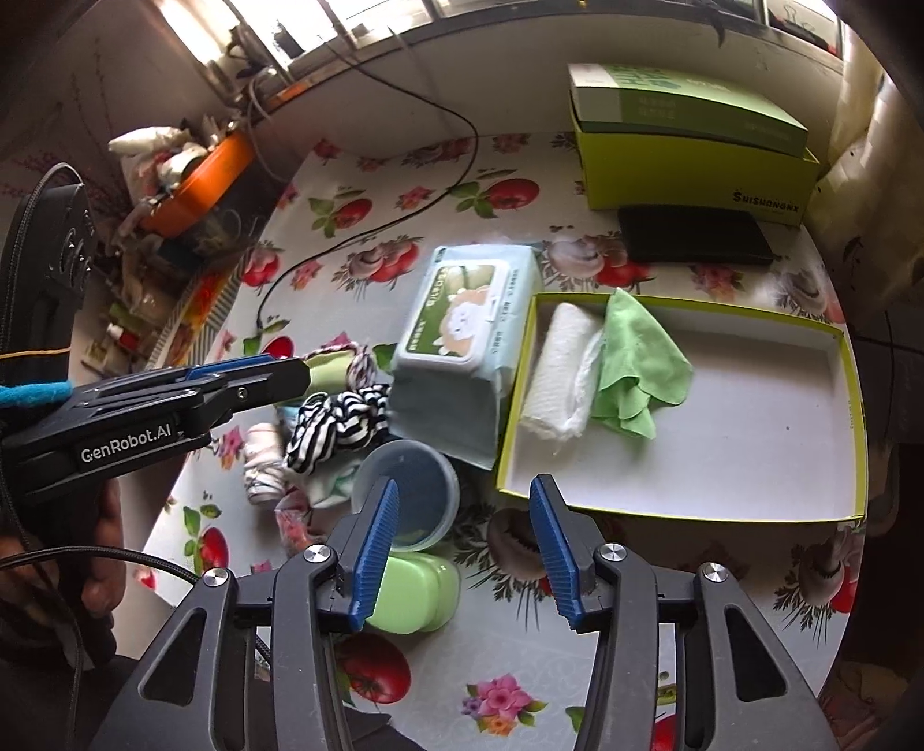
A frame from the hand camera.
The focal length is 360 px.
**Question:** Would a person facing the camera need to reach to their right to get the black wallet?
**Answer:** no

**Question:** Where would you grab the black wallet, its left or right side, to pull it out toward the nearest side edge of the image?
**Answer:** right

